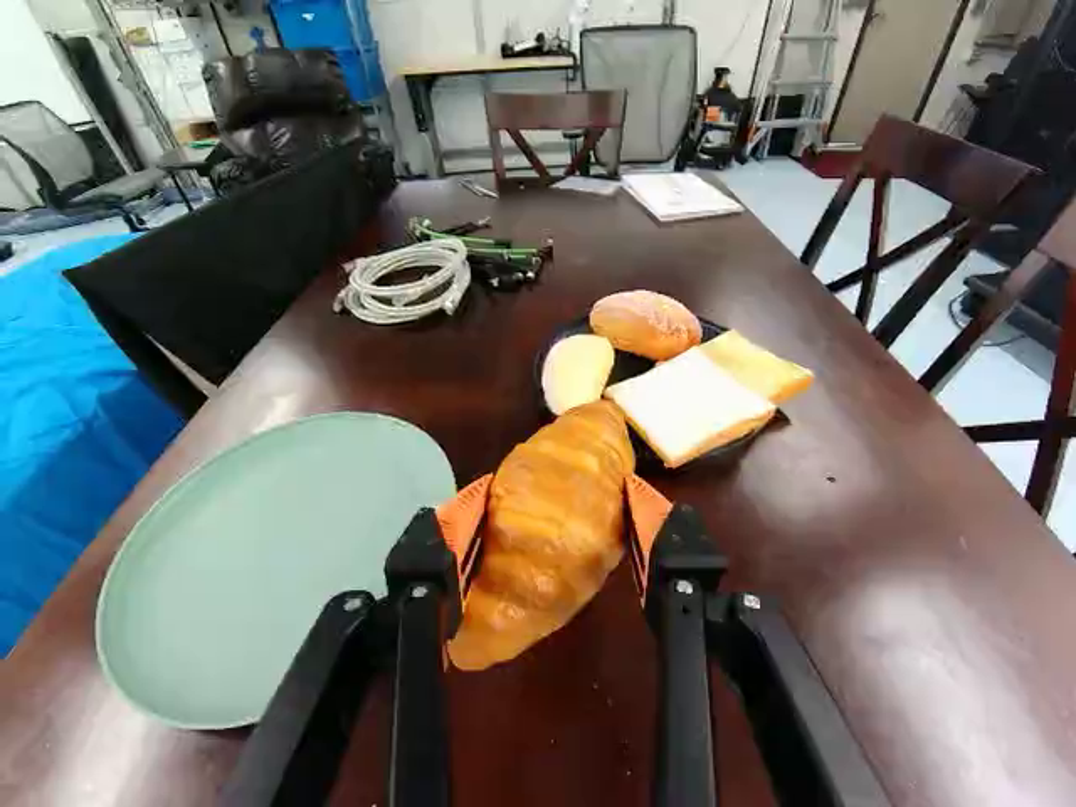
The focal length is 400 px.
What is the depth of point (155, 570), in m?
0.293
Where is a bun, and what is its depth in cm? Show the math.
Pixel: (646, 325)
Edges: (593, 308), (701, 340)
Size in pixels = √((701 − 593)² + (340 − 308)²) = 113 px
Actual size ≈ 12.7 cm
Depth = focal length × actual size / size in pixels = 400 × 12.7 / 113 = 45.0 cm
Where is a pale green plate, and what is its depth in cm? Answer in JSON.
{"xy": [269, 564], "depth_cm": 30.2}
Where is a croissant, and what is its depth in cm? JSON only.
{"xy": [547, 545], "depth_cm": 15.1}
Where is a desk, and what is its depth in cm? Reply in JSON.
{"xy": [908, 658], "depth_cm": 25.2}
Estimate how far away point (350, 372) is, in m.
0.476
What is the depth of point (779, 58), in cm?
347.0
